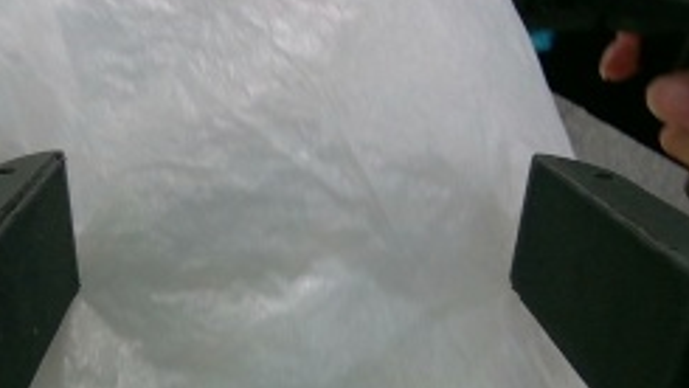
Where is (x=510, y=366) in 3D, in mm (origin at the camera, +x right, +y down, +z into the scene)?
(32, 34, 126)

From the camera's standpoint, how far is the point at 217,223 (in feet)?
0.37

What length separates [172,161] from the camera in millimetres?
113

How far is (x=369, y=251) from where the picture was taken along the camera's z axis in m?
0.12

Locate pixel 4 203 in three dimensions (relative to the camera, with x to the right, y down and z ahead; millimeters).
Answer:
(-46, 1, 78)

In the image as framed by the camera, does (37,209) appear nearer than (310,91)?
Yes

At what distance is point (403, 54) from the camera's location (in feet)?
0.47

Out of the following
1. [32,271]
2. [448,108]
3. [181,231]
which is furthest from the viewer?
[448,108]

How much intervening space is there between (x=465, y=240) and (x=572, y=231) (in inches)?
1.44

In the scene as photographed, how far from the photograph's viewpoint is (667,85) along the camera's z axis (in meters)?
0.20

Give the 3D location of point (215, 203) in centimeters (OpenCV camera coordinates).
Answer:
(-2.4, 0.2, 11.3)

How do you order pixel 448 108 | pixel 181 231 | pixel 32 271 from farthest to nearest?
1. pixel 448 108
2. pixel 181 231
3. pixel 32 271

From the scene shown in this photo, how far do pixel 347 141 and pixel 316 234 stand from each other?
0.77 inches

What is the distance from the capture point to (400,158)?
12.7 cm

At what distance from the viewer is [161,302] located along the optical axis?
108mm

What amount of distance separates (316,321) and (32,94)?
0.227 feet

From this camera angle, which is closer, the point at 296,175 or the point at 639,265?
the point at 639,265

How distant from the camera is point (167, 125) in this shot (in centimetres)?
11.6

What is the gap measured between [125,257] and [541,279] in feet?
0.24

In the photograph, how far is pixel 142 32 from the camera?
124mm

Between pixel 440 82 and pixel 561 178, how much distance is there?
47 mm

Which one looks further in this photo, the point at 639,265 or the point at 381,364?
the point at 381,364

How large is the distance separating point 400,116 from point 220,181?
0.04 meters
